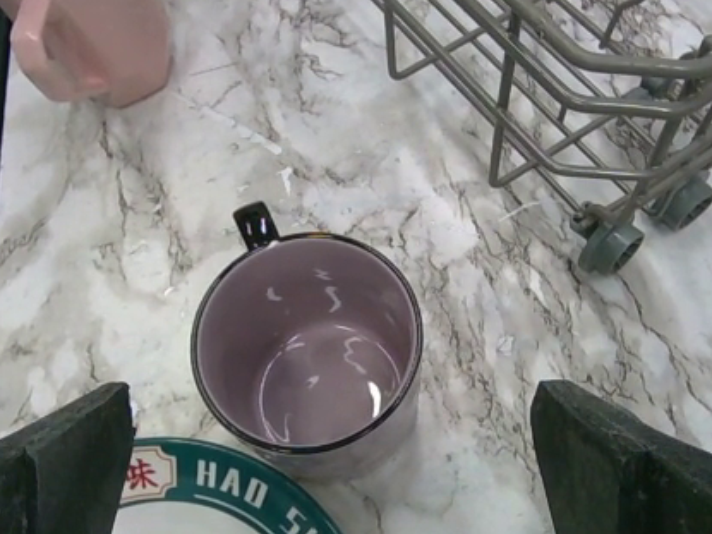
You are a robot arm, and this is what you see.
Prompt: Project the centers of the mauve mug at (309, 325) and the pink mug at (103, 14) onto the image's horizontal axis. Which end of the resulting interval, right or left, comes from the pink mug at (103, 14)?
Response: left

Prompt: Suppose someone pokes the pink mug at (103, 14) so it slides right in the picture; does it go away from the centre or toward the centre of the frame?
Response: toward the centre

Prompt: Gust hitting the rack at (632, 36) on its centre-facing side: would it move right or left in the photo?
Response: right

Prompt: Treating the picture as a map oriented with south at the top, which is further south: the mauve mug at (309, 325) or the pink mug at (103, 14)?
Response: the pink mug

